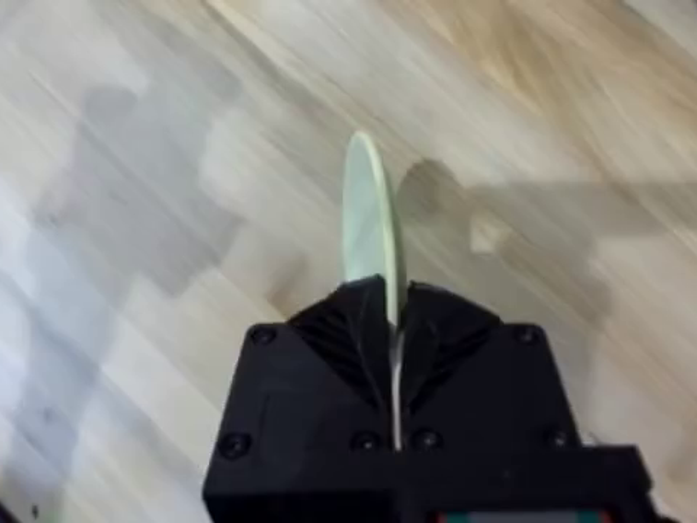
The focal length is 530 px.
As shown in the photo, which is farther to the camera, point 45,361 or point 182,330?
point 45,361

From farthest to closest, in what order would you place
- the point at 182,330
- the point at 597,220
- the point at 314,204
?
the point at 182,330 > the point at 314,204 > the point at 597,220

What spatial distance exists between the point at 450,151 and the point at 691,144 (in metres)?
0.155

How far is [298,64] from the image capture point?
387mm

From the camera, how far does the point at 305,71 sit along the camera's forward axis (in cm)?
38.6

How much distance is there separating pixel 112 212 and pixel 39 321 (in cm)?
11.1

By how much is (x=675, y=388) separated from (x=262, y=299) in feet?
0.968

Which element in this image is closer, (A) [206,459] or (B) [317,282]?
(B) [317,282]

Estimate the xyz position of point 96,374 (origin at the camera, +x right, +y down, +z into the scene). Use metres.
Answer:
(-0.200, 0.090, 0.443)

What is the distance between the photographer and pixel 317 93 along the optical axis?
1.264ft

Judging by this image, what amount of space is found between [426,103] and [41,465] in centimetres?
42.3

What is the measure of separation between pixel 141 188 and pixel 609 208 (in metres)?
0.344

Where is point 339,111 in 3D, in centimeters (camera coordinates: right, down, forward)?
(-0.6, -10.8, 38.2)

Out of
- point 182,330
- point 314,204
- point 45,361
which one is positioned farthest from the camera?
point 45,361

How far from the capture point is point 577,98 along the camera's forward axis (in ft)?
1.120

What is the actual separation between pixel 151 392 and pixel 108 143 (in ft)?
0.652

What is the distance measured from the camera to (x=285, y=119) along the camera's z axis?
392mm

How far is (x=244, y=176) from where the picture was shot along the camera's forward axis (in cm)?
40.3

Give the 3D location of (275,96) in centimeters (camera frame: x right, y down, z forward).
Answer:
(-5.3, -12.1, 39.3)

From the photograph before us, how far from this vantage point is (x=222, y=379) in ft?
1.367

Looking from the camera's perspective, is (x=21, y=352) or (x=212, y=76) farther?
(x=21, y=352)

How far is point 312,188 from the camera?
0.391 m

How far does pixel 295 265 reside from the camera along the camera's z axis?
39.7 cm
